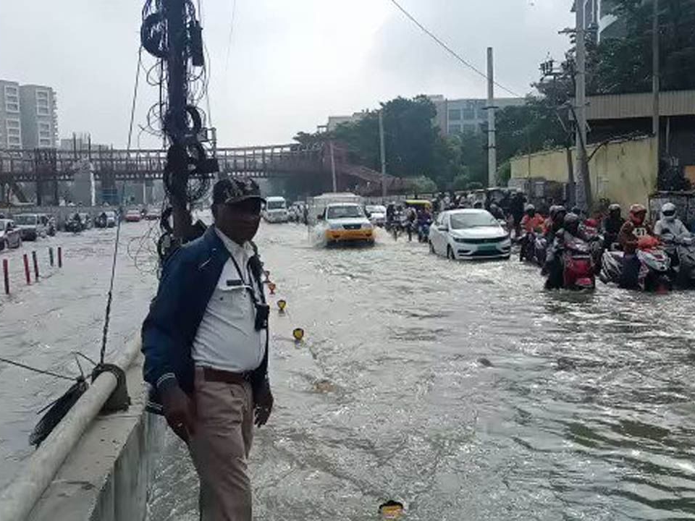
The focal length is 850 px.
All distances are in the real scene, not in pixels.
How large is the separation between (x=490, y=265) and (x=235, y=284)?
17.6m

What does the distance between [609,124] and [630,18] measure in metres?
10.2

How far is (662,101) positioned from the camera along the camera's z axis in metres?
33.9

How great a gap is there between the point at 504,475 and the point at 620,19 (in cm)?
5023

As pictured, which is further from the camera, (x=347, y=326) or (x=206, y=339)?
(x=347, y=326)

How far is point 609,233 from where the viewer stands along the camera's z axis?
16.2 metres

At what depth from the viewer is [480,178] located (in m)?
77.0

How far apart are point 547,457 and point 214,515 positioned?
2953mm

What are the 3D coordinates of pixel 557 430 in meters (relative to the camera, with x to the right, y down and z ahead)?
(1.60, 1.30, 6.44)

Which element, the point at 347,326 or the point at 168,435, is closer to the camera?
the point at 168,435

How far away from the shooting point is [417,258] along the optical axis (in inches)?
959

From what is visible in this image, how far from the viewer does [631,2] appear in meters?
43.3

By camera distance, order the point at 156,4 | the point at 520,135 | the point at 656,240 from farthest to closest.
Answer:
1. the point at 520,135
2. the point at 656,240
3. the point at 156,4

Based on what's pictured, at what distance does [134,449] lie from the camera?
16.0 feet

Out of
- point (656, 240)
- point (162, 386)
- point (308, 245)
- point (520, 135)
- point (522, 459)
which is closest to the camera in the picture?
point (162, 386)

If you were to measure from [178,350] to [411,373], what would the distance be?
5.45 metres

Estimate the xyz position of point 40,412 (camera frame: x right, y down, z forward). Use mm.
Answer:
(-2708, 1347, 7532)

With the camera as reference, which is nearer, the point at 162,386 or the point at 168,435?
the point at 162,386

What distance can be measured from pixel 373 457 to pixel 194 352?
110 inches

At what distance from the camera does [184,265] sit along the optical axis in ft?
11.8

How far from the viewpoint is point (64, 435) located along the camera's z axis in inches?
156

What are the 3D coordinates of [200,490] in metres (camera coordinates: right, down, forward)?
(-0.65, 1.02, 3.79)

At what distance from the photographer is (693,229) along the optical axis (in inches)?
784
